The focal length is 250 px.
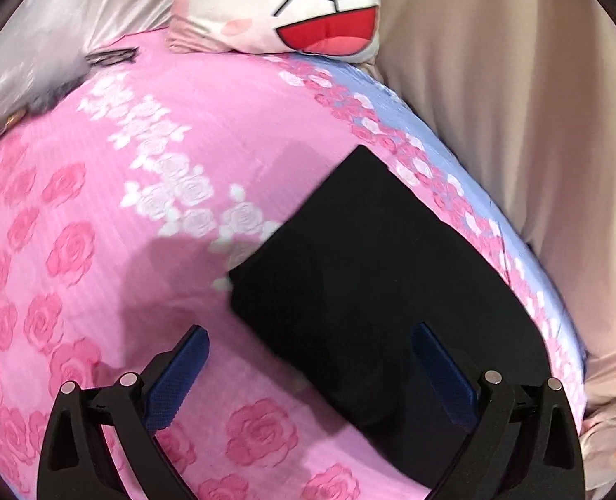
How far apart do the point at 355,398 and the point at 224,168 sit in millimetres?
167

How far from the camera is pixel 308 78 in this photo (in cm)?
30.0

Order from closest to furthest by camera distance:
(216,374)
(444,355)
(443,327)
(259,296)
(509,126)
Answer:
(444,355), (216,374), (259,296), (443,327), (509,126)

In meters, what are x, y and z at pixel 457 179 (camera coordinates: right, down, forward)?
(0.240, -0.114, 0.345)

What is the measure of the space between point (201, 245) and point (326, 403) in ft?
0.36

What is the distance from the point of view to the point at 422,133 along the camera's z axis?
36.6 cm

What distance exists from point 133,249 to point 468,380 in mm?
159

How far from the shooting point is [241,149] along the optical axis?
179mm

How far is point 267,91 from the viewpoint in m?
0.24

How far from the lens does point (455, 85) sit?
0.963ft

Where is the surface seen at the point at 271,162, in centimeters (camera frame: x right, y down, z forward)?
(-2.8, -6.7, 18.5)

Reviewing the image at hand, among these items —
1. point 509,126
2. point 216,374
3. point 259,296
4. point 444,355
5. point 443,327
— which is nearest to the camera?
point 444,355

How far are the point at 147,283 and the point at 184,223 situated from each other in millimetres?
41

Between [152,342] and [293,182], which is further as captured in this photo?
[293,182]

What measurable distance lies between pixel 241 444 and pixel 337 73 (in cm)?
47.9

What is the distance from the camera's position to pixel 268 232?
0.15 m

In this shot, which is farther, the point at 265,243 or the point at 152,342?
the point at 265,243

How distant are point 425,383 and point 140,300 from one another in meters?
0.17

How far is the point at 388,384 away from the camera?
130mm

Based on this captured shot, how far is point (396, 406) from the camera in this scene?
0.12 m

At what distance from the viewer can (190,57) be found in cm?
22.8

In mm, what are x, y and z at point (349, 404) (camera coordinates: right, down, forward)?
(23, 85, 119)

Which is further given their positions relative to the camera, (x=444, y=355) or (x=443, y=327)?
(x=443, y=327)
